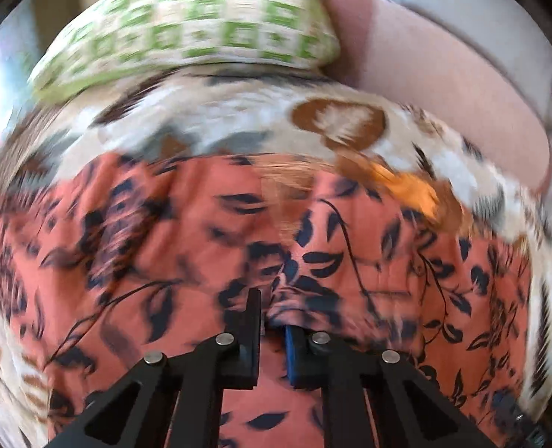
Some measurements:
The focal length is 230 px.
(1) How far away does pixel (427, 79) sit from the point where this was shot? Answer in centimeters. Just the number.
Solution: 27.9
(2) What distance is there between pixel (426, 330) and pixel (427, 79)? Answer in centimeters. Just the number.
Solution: 40.4
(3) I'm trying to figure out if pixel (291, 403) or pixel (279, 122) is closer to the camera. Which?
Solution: pixel (291, 403)
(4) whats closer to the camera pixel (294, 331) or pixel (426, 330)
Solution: pixel (294, 331)
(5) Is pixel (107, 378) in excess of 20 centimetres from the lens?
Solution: no
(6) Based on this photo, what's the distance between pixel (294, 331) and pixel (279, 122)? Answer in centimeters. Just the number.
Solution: 18.6
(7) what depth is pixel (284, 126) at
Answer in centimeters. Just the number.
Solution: 20.2
